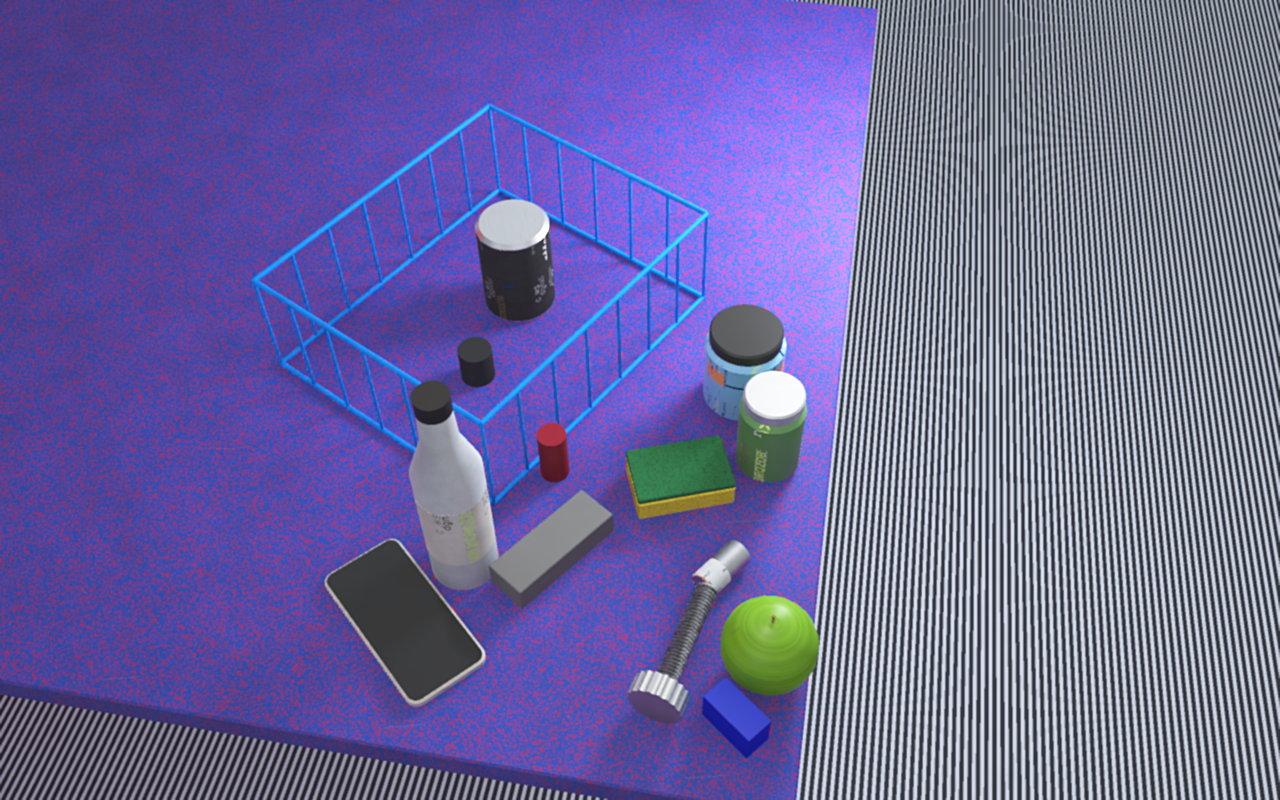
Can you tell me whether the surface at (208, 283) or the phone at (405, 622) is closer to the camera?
The phone at (405, 622)
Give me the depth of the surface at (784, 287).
About 53.0 inches
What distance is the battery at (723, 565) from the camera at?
About 43.0 inches
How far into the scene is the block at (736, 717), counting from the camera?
About 39.1 inches
